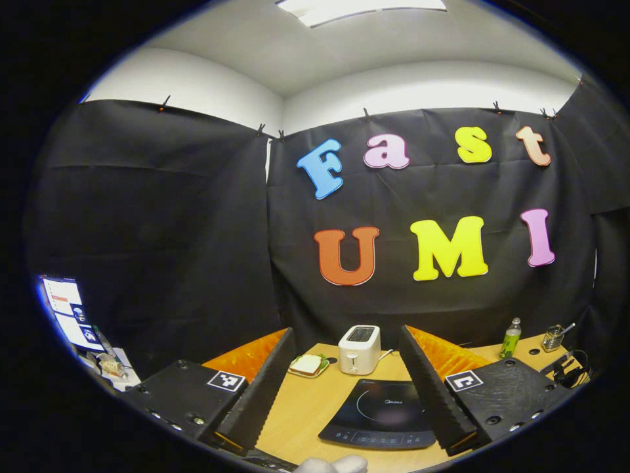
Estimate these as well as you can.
Operator: Looking at this photo, is the surface at (226, 114) farther from the camera than the surface at (410, 205)? (yes/no)
Robot: Yes
Operator: Give the depth of the surface at (449, 287) relative to the camera. Measure in m. Round it. Number only.
Robot: 0.72
Operator: Please tell me the depth of the toaster @ (359, 349) as seen from the camera. Measure in m. Round it. Number only.
Robot: 0.57
Operator: is the surface at (189, 146) further away than 0.5 meters from cam
(yes/no)
Robot: Yes
Operator: depth from camera for the surface at (367, 177)
Measure in m. Round it. Number only.
Robot: 0.92
Operator: Tell me how far into the scene the surface at (283, 260) sits, measured from the camera. Measure in m. Round it. Number only.
Robot: 1.07
Operator: Less than 2 meters between the lens and the surface at (320, 177)? (yes/no)
Robot: Yes
Operator: Can you estimate how far the surface at (449, 287) is from the toaster @ (359, 349)? Measure in m. Round it. Number only.
Robot: 0.48
